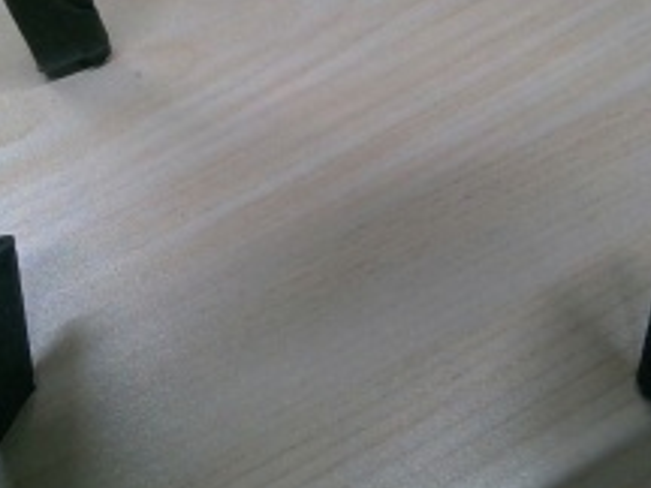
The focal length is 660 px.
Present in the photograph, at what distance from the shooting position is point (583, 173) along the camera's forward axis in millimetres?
128

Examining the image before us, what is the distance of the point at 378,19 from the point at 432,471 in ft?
0.30

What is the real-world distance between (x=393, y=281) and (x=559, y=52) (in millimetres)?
64

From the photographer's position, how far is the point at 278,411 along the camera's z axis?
0.342 ft

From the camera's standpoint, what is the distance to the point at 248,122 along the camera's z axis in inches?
4.93

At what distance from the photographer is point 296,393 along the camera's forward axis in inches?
4.16

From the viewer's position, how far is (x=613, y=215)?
0.12 metres

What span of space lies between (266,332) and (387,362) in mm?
20

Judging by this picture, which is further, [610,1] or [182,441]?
[610,1]

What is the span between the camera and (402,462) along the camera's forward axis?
4.02 inches

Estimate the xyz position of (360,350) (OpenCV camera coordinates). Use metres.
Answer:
(0.005, 0.018, 0.110)

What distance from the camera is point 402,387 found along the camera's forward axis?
0.353 ft

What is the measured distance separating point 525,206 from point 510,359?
0.03 m

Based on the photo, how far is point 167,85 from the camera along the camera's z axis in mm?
127

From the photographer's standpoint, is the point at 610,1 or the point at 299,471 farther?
the point at 610,1

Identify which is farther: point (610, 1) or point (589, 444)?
point (610, 1)

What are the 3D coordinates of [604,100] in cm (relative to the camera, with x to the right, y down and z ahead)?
(5.5, -2.9, 13.5)

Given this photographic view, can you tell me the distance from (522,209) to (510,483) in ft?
0.16

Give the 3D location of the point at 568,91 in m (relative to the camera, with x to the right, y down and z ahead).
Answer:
(0.048, -0.031, 0.134)

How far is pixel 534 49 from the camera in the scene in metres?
0.14

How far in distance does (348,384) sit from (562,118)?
6.8 cm
